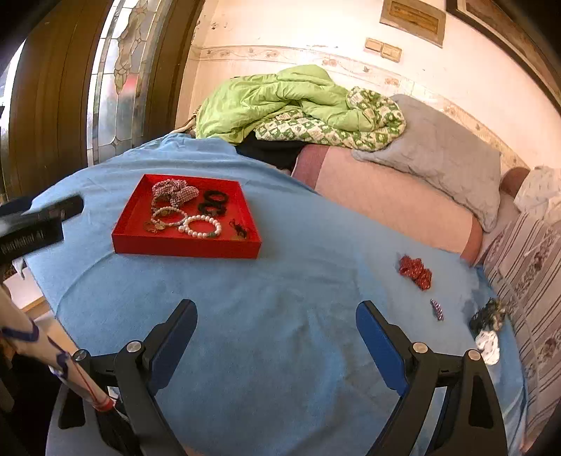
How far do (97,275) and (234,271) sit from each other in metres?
0.212

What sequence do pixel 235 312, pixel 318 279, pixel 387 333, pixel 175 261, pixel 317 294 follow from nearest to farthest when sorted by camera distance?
pixel 387 333
pixel 235 312
pixel 175 261
pixel 317 294
pixel 318 279

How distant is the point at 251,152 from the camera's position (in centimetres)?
77.9

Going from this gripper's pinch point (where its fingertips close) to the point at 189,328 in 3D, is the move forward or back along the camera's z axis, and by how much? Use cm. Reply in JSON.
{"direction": "back", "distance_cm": 3.5}

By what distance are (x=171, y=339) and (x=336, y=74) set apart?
3.573 feet

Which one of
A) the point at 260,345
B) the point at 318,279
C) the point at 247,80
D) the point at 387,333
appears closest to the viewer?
the point at 387,333

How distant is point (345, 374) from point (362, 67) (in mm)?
1094

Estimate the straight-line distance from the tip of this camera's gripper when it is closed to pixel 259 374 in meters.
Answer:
0.124

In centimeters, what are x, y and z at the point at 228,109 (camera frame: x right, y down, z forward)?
(-18.9, -51.5, 71.5)

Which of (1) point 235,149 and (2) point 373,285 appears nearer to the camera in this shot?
(2) point 373,285

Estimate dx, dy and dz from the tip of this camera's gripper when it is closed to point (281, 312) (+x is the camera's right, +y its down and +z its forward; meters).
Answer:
(0.005, 0.058, 0.146)

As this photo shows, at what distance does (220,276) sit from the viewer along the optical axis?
301 mm

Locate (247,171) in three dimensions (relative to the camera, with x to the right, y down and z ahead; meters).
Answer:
(-0.095, -0.223, 0.656)

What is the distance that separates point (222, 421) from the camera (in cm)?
14.4

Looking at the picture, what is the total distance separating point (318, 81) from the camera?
2.185 ft

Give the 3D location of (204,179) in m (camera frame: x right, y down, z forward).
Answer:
(-0.169, -0.146, 0.474)

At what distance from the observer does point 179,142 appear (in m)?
0.713

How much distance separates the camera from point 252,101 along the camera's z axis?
700 mm

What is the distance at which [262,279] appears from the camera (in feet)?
1.051

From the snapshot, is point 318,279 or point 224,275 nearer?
point 224,275

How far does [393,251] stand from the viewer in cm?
50.8

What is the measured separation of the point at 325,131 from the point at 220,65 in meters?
0.830

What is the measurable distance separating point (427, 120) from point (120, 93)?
136.4 cm

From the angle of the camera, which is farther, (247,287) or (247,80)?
(247,80)

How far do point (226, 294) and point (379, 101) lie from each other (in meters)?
0.780

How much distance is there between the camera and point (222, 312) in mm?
250

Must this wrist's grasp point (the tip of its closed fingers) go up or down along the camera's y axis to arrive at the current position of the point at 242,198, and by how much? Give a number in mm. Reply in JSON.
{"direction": "up", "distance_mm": 132}
